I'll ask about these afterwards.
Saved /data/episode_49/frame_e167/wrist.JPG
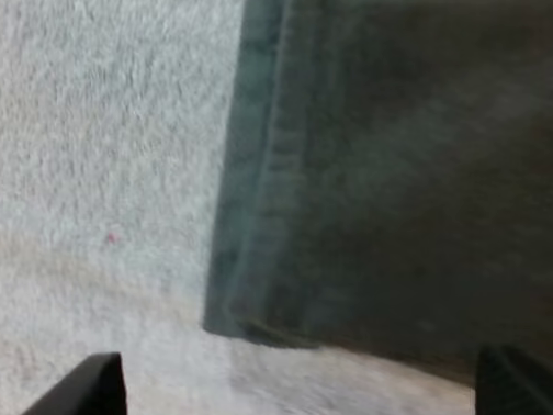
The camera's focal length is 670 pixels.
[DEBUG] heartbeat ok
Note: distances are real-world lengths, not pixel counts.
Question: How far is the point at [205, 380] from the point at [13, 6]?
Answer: 0.169 m

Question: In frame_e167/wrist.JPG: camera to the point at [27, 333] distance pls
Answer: 0.285 m

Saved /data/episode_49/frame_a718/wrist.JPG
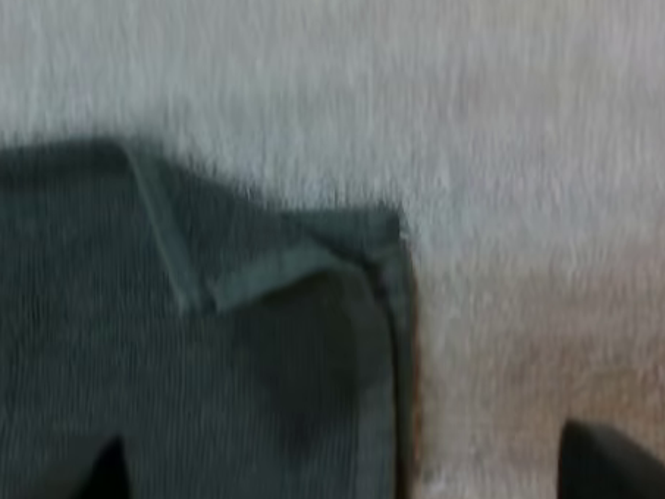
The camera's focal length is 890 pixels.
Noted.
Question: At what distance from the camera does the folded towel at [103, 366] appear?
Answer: 0.294 m

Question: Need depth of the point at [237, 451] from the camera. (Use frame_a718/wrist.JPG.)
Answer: 0.276 m

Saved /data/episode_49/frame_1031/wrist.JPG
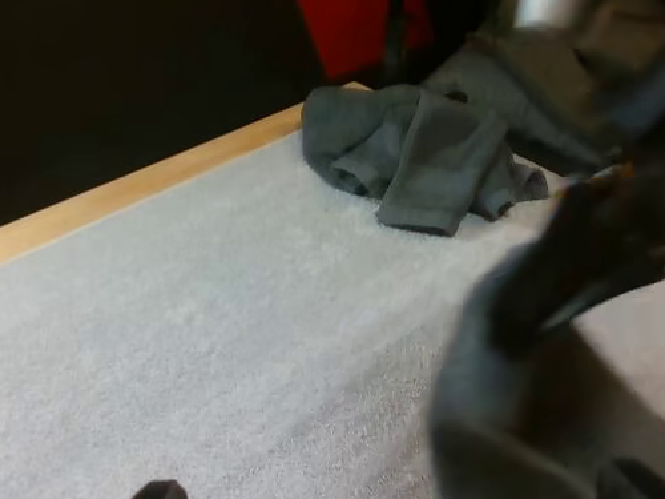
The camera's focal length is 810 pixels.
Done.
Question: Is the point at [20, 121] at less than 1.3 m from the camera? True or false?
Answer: true

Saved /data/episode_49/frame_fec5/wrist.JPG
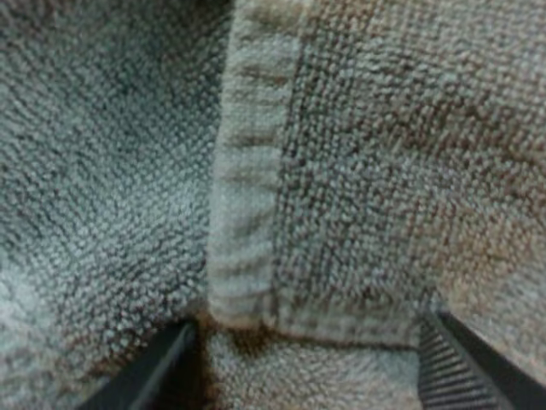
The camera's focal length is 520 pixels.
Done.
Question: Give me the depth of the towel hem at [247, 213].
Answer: 0.147 m

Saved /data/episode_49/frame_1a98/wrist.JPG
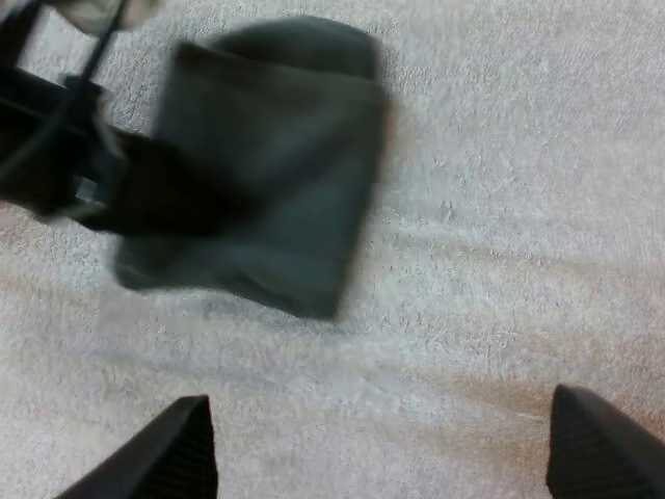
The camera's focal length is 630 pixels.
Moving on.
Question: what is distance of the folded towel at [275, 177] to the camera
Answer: 0.374 m

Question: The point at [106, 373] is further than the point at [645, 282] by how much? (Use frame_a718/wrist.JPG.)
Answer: 0.038 m

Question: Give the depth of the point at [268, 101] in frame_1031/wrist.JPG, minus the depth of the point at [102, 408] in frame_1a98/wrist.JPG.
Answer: 0.646 m

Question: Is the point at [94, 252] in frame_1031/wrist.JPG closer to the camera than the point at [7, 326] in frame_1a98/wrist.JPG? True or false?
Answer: false

